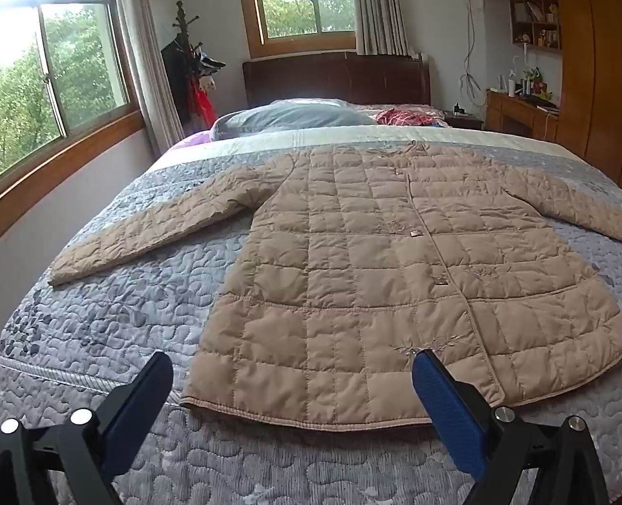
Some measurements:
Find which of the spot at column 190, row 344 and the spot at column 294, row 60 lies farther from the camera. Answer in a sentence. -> That would be the spot at column 294, row 60.
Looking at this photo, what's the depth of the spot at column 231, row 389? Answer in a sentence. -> Its depth is about 8.3 inches.
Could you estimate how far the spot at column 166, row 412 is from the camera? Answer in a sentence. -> That's 8.5 inches.
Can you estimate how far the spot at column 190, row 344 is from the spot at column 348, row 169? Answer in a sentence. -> It's about 16.0 inches.
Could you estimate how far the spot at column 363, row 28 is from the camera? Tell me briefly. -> Maybe 84.2 inches.
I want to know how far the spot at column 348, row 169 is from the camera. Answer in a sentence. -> The spot at column 348, row 169 sits about 21.2 inches away.
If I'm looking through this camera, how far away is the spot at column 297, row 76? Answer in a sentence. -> That's 97.4 inches.
